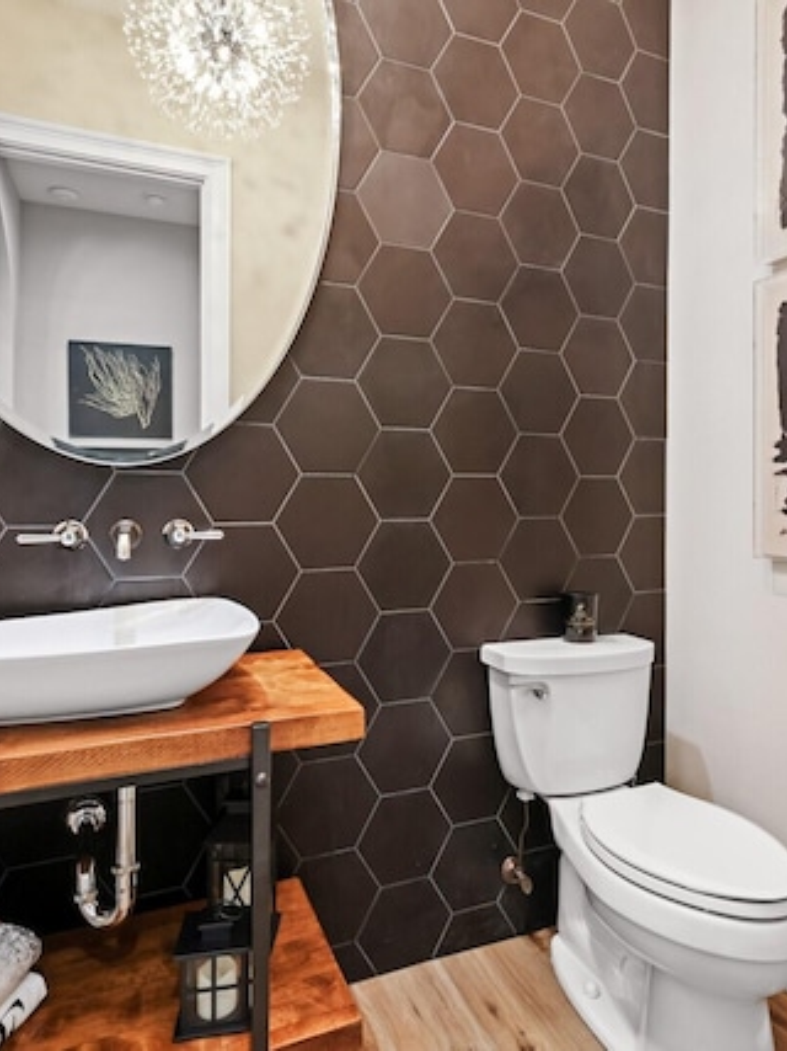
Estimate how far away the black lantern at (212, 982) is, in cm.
119.9
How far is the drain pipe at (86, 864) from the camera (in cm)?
127.1
